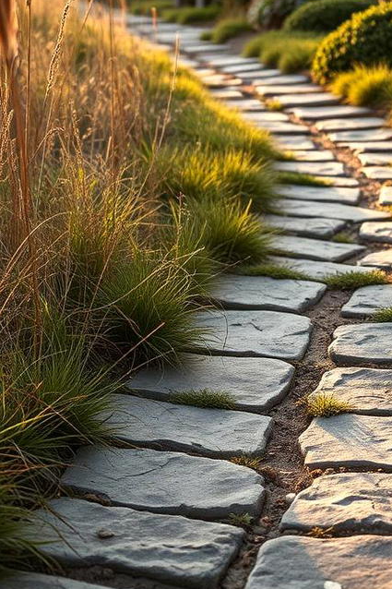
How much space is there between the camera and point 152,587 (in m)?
2.03

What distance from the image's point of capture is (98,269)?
122 inches

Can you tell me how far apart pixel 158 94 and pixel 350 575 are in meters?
3.66

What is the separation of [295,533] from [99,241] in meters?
1.21

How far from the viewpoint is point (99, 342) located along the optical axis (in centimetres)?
300

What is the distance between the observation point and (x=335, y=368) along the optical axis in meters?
3.04

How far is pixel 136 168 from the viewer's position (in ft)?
13.9

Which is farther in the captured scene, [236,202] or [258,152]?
[258,152]

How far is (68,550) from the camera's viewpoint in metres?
2.08

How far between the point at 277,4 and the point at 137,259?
8.25 metres

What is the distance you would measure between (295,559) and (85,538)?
418 mm

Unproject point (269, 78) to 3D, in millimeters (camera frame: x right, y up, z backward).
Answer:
(598, 1753, -8502)

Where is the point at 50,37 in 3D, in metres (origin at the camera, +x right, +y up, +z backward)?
(-0.86, 1.51, -6.19)

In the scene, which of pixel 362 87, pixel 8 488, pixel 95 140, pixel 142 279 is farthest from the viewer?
pixel 362 87

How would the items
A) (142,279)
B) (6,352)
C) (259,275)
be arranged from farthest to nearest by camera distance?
(259,275), (142,279), (6,352)

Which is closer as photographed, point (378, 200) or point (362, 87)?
point (378, 200)

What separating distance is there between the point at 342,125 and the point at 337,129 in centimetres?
11

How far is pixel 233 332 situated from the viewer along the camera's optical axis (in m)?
3.27

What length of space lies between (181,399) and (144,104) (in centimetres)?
253

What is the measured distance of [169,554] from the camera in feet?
6.88

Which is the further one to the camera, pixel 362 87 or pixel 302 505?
pixel 362 87

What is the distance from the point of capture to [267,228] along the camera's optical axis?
426 cm

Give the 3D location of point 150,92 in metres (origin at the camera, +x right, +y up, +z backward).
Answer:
(-0.25, 1.10, -5.71)
